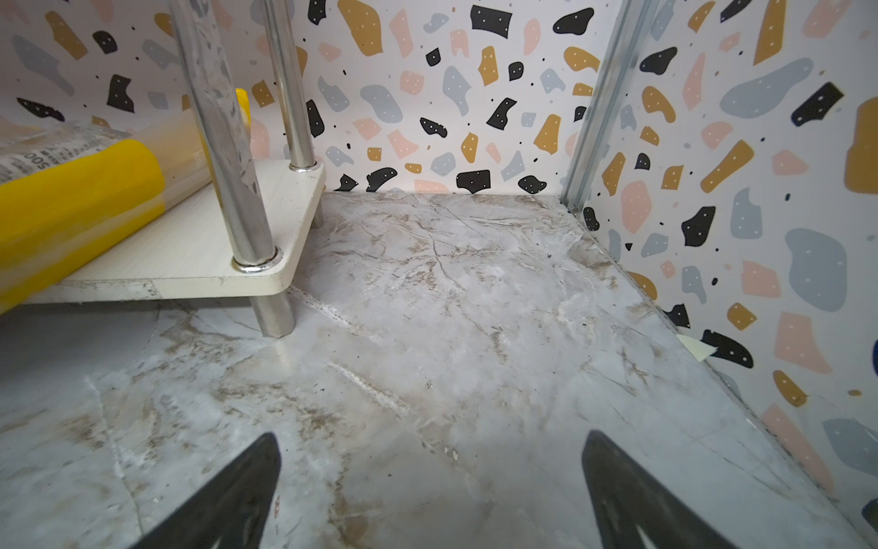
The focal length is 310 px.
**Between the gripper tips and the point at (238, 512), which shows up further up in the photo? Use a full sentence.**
In the photo, the gripper tips appear further up.

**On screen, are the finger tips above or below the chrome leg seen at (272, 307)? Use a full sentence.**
The finger tips appear below the chrome leg seen at (272, 307) in the picture.

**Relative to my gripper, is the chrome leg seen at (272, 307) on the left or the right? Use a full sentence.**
With the gripper as reference, the chrome leg seen at (272, 307) sits to the left.

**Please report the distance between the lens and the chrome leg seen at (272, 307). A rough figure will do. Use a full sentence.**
The chrome leg seen at (272, 307) lies at roughly 22 cm from the camera.

